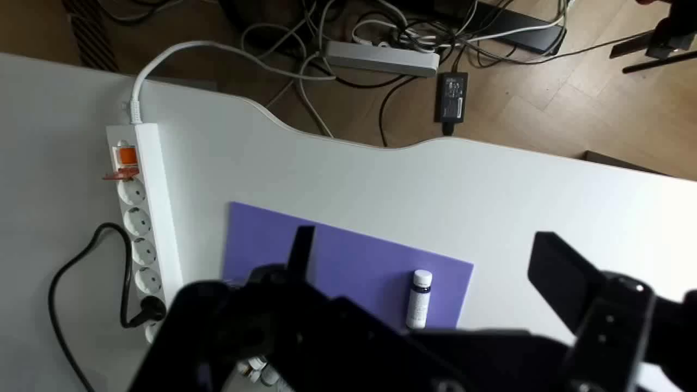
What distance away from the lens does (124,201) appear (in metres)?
0.53

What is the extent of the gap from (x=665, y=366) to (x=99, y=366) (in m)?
0.78

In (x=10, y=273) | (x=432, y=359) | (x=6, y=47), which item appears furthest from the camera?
(x=6, y=47)

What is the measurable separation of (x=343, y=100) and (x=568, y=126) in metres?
0.65

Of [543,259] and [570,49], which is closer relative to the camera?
[543,259]

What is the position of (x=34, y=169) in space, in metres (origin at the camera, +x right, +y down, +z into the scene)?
(-0.467, -0.043, 0.589)

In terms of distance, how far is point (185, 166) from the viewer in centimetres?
54.3

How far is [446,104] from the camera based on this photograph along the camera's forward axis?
3.797ft

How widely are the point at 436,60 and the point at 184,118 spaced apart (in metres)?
0.78

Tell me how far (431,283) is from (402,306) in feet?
0.17

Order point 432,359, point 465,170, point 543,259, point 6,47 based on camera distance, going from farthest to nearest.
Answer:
point 6,47
point 465,170
point 543,259
point 432,359

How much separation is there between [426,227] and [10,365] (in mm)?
764

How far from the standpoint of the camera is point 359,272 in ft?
1.74

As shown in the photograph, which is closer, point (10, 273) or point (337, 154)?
point (337, 154)

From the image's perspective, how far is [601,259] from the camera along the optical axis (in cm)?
47.2

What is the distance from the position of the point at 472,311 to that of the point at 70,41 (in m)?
1.37

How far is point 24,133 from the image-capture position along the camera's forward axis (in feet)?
1.89

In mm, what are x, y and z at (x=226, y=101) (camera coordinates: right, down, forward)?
(-159, -123, 511)

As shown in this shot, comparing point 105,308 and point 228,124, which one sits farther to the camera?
point 105,308

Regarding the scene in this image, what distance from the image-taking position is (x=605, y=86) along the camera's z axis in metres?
1.10

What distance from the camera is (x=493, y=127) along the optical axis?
1167 mm

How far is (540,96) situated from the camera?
1128 millimetres

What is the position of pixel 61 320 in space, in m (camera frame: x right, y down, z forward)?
(-0.474, 0.202, 0.656)
